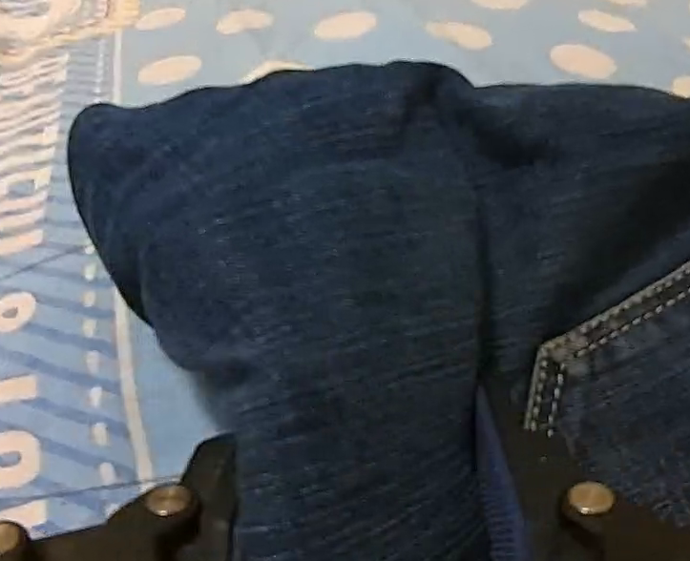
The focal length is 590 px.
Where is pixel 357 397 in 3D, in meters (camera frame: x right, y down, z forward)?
(0.002, 0.021, 0.103)

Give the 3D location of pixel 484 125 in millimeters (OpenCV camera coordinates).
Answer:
(34, -38, 138)

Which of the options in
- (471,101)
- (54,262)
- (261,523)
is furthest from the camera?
(54,262)

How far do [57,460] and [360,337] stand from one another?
9.2 centimetres

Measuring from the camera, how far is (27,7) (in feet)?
1.163

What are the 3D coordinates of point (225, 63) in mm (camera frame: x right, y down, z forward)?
(-59, -104, 265)

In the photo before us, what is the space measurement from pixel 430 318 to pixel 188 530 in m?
0.060

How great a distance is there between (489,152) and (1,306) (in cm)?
15.8

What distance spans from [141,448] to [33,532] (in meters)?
0.038

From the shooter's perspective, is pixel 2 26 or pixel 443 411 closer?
pixel 443 411

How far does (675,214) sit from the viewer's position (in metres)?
0.132

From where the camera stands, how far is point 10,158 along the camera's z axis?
226mm

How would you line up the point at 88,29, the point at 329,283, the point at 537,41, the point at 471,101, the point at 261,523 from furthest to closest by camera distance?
the point at 88,29 > the point at 537,41 > the point at 471,101 > the point at 329,283 > the point at 261,523

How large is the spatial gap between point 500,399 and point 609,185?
65 mm

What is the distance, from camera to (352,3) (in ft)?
0.982

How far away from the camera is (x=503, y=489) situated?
0.083 metres

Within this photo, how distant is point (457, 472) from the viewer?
10.2 cm

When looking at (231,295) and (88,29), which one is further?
(88,29)

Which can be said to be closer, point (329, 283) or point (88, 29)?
point (329, 283)

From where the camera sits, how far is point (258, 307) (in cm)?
11.0

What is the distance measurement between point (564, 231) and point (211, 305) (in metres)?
0.080

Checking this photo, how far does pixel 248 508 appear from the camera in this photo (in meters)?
0.088

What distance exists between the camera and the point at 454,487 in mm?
101
